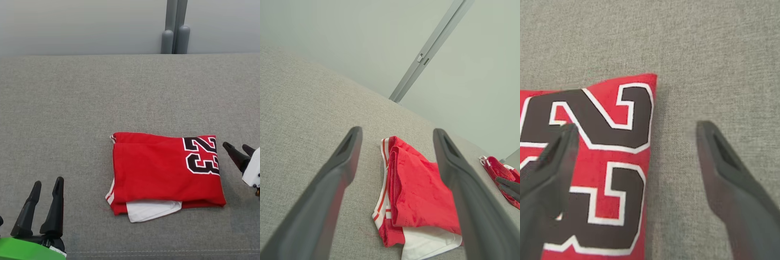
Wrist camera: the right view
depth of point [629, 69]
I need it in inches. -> 7.6 in
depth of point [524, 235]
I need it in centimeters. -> 6.6 cm
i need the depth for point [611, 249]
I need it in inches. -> 5.3 in
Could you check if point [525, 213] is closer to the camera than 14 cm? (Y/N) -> Y
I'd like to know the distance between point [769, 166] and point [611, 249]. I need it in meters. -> 0.084 m
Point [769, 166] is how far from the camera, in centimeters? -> 14.8 cm
